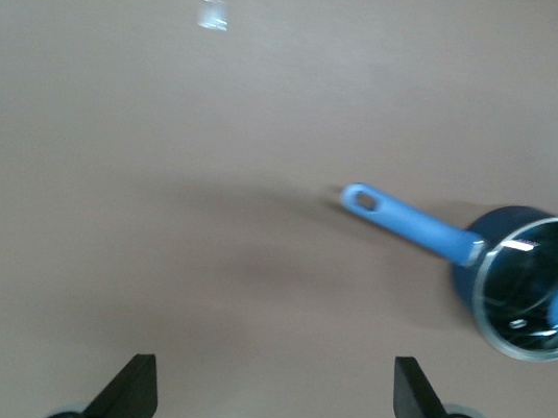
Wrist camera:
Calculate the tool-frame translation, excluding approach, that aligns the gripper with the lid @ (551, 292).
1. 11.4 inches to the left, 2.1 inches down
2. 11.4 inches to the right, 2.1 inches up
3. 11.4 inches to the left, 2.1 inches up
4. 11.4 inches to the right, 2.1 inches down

4.

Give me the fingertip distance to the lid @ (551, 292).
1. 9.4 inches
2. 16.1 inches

2.

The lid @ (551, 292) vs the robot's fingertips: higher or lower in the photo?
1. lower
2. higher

2.

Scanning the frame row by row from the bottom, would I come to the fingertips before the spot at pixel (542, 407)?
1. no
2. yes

1.

